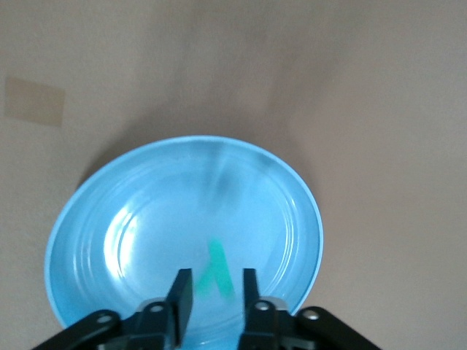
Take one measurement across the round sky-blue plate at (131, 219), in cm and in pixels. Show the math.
Actual size ~ 19.2 cm
Edge pixels: (59, 216), (319, 265)
Size in the image = sqrt((319 - 59)**2 + (265 - 216)**2) = 265 px
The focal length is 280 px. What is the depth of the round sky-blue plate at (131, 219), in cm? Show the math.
Distance = focal length * actual size / size in the image = 280 * 19.2 / 265 = 20.3 cm
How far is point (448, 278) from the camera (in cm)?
32.5
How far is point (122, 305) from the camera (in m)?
0.22
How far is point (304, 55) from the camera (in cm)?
20.1
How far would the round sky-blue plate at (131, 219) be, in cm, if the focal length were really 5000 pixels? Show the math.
Distance = focal length * actual size / size in the image = 5000 * 19.2 / 265 = 362.3 cm
